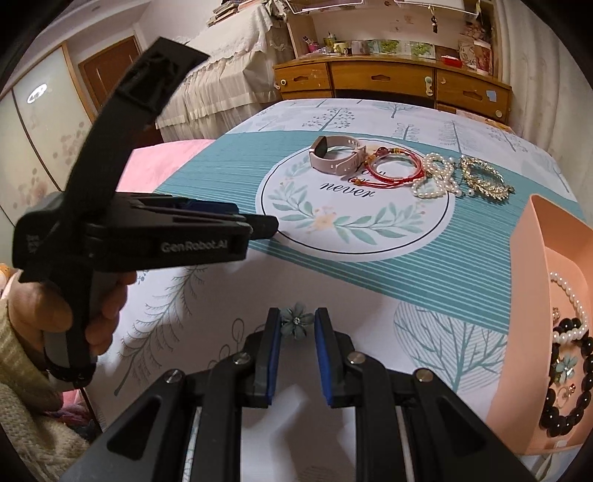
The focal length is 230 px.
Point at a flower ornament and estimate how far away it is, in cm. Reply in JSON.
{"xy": [295, 322], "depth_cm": 12.7}
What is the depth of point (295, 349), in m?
0.127
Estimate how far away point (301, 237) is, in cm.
18.1
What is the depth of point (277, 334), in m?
0.099
